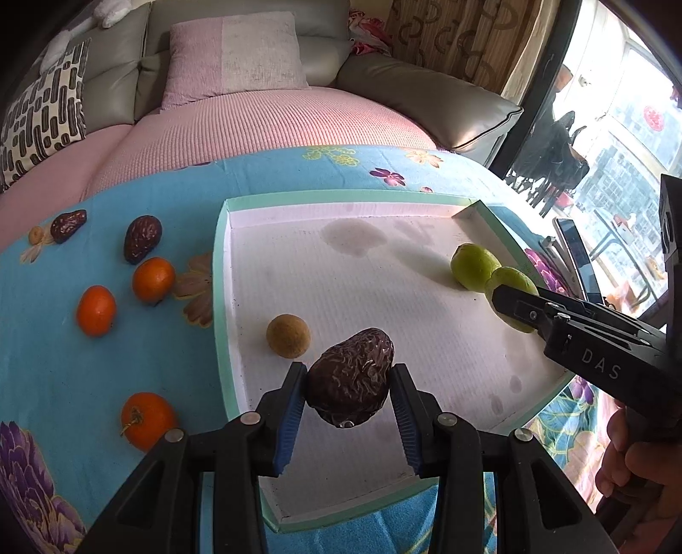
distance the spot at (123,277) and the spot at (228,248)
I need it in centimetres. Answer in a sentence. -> The 3D distance between the spot at (123,277) and the spot at (228,248) comes to 10.3 centimetres.
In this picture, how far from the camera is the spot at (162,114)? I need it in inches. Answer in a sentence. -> The camera sees the spot at (162,114) at a depth of 15.1 inches.
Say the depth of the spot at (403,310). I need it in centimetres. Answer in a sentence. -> The spot at (403,310) has a depth from the camera of 19.6 centimetres.
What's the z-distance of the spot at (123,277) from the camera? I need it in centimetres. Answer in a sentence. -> Along the camera's viewing axis, the spot at (123,277) is 16.3 centimetres out.
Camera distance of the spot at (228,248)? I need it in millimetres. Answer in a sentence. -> Along the camera's viewing axis, the spot at (228,248) is 189 millimetres out.
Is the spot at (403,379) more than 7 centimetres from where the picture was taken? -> Yes
